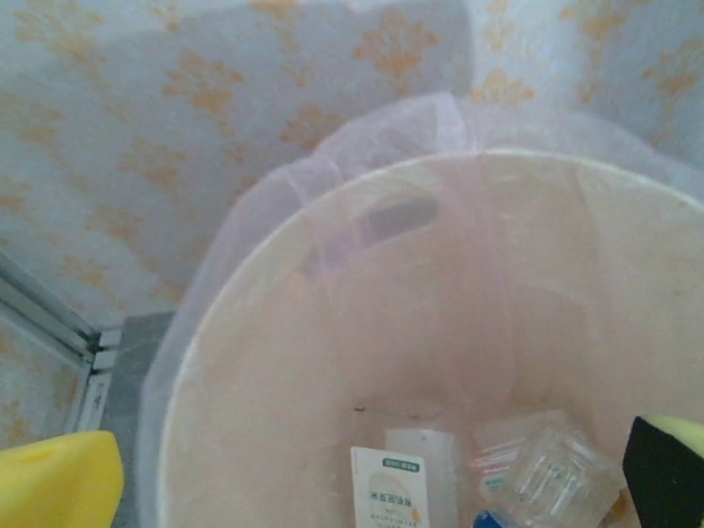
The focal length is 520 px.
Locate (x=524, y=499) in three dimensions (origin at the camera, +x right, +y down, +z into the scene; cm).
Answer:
(11.9, 16.2, 35.5)

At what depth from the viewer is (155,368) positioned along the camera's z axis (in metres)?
0.22

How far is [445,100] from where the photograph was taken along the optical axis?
10.44 inches

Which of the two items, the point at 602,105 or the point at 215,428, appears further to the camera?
the point at 602,105

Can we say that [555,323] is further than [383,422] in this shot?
No

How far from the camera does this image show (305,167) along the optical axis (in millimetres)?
250

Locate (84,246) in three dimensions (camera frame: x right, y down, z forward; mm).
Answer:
(-268, -17, 522)

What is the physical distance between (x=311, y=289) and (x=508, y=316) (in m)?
0.15

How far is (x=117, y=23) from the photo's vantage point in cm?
33.7

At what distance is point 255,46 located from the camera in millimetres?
354

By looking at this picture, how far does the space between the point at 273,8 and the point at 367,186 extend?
0.506ft

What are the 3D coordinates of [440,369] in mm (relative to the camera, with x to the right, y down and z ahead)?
(71, 84, 415)

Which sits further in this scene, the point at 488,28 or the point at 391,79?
the point at 391,79

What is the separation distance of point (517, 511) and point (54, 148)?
0.45 m

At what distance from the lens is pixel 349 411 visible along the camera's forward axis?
390 millimetres

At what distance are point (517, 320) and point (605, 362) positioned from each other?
0.06 metres

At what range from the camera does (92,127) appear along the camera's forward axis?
1.322 ft

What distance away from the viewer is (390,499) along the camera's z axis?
0.37 meters

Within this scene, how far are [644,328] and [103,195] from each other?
436mm

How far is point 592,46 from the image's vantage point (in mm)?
363

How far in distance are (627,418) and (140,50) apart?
412 mm

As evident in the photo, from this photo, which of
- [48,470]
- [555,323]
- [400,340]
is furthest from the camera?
[400,340]

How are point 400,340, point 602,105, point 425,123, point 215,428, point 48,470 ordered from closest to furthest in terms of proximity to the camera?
point 48,470 → point 215,428 → point 425,123 → point 400,340 → point 602,105
